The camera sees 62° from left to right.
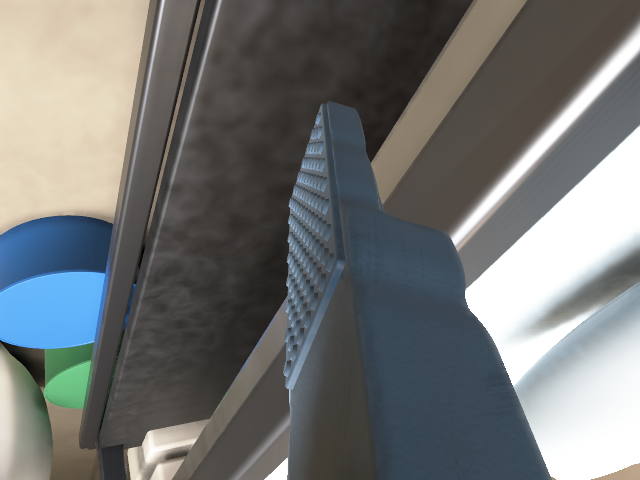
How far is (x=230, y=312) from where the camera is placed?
1.44 metres

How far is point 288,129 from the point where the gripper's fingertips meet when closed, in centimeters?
82.1

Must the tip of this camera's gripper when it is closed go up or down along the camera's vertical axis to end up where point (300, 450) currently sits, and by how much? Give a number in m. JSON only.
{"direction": "down", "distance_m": 0.055}

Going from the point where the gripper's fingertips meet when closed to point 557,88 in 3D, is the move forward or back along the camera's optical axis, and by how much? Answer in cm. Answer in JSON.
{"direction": "forward", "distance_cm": 3.5}

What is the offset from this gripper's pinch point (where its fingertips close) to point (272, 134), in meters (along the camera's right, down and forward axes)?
(-0.080, -0.164, 0.798)

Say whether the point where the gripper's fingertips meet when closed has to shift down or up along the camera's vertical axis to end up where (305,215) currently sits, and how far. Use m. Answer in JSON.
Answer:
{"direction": "down", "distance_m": 0.018}

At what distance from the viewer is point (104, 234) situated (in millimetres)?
1512

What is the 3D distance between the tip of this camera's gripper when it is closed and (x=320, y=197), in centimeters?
4.4

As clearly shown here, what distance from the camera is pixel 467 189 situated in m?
0.21

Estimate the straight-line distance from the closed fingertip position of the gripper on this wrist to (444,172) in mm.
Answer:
101

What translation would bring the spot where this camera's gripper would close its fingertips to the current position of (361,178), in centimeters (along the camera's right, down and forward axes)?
(1.3, 1.1, -4.0)

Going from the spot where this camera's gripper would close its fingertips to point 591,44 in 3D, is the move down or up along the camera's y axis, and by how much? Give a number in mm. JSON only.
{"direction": "up", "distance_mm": 38}

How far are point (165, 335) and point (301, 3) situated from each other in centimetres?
97.9

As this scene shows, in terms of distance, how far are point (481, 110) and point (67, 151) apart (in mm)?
1304

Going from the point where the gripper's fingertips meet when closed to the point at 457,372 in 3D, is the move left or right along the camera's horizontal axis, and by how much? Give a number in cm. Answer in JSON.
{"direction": "right", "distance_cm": 2.1}

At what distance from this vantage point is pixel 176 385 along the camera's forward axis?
1732 millimetres

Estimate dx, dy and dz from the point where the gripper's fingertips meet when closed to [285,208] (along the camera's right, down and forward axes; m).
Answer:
(-0.069, -0.044, 0.990)

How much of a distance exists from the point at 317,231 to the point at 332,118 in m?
0.04

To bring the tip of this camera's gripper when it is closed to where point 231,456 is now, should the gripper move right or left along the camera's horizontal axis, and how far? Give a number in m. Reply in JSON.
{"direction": "left", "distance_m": 0.074}

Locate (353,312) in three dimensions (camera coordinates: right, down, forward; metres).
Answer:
(0.004, 0.010, 0.070)
